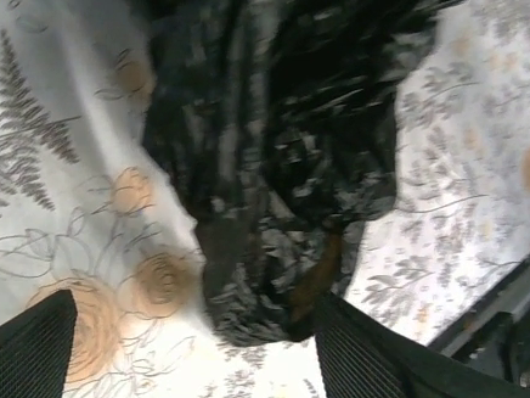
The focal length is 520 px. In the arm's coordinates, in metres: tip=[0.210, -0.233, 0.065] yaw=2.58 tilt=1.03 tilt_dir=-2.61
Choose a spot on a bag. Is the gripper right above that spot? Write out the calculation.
Bag: at (292, 13)
Where the gripper would land: (102, 279)
Error right in the picture ≈ 0.014 m
Error up in the picture ≈ 0.076 m
Picture right, in the arm's axes = (cos(yaw), sin(yaw)) = (cos(2.58), sin(2.58)) = (-0.846, 0.533)
Picture up, in the arm's axes = (-sin(yaw), cos(yaw)) = (-0.533, -0.846)
Move = error right × picture right + error up × picture up = 0.014 × (-0.846, 0.533) + 0.076 × (-0.533, -0.846) = (-0.052, -0.057) m
Goal = tip + move = (0.210, -0.233) + (-0.052, -0.057) = (0.158, -0.290) m
Distance to move = √((-0.052)² + (-0.057)²) = 0.077 m
Lined up (within 0.02 m)? 0.077 ≥ 0.02, so no
